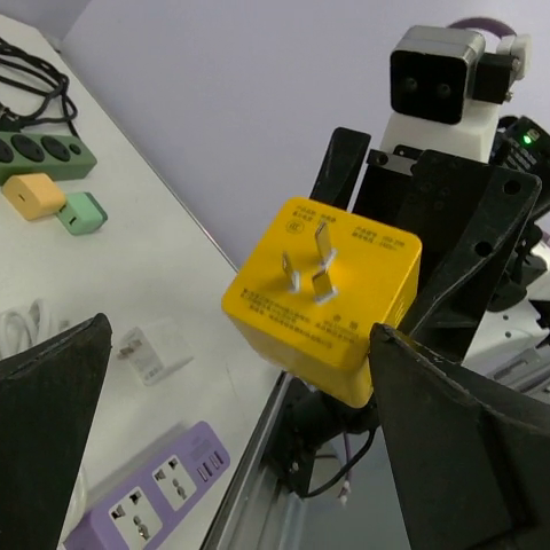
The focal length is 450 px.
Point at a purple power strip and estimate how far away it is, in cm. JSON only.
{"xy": [197, 447], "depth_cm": 39.2}
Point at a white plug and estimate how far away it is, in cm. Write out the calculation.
Position in the image: (157, 348)
Opposite edges: (131, 363), (182, 333)
Size in pixels = sqrt((182 - 131)^2 + (363 - 333)^2) = 59 px
Physical size: about 6.2 cm
Distance from the camera = focal length * physical size / size in pixels = 450 * 6.2 / 59 = 47.3 cm
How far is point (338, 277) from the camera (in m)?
0.17
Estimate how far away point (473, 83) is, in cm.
22.6
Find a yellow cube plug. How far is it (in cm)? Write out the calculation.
Position in the image: (34, 195)
Opposite edges: (17, 208), (50, 179)
Size in pixels = sqrt((50 - 17)^2 + (208 - 179)^2) = 44 px
Physical size: about 4.6 cm
Distance from the camera = focal length * physical size / size in pixels = 450 * 4.6 / 44 = 47.0 cm
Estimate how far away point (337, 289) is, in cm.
16.4
